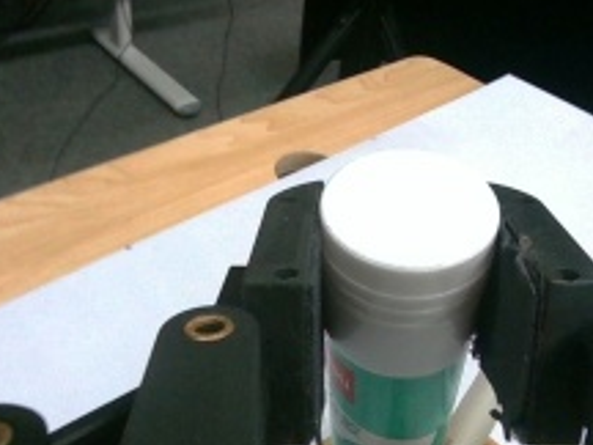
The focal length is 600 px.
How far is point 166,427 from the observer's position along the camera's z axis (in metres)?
0.057

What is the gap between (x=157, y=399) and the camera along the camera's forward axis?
61 mm

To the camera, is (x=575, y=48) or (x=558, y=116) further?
(x=575, y=48)

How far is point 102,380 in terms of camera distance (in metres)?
0.265

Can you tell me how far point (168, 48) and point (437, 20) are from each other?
0.884m

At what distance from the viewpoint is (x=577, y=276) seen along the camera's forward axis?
7.5 centimetres

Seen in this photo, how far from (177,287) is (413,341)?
0.759 feet

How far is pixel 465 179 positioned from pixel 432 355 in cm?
2.9

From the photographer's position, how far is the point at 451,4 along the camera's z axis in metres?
1.272

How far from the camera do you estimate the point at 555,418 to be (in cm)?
7.8

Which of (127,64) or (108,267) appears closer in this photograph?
(108,267)

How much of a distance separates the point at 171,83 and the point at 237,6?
2.218 ft

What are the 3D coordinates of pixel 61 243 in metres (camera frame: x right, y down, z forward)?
(-0.133, 0.012, 0.352)

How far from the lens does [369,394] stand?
0.104m

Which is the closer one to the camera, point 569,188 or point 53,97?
point 569,188

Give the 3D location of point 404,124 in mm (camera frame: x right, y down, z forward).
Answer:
(85, -76, 461)

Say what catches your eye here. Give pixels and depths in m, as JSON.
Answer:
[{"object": "green-and-white glue stick", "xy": [402, 339], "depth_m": 0.092}]

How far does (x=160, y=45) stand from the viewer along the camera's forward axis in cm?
185.1
